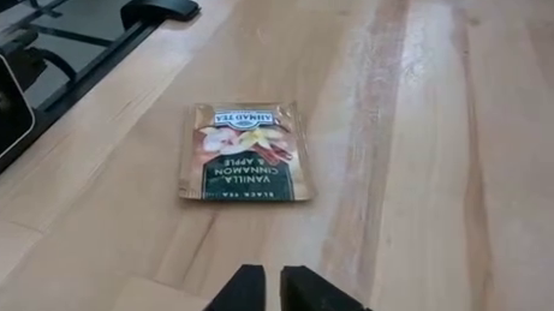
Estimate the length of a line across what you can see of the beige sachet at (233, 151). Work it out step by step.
Physical size: about 6.6 cm
Edges: (182, 151), (305, 151)
Apparent size = 305 - 182 = 123 px
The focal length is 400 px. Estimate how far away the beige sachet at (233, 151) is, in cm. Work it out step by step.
Distance from the camera = focal length * physical size / apparent size = 400 * 6.6 / 123 = 21.5 cm
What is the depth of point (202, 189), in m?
0.190
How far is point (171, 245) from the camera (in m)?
0.170
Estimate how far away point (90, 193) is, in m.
0.188
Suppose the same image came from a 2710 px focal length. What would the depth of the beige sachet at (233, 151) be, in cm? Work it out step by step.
Distance from the camera = focal length * physical size / apparent size = 2710 * 6.6 / 123 = 145.4 cm
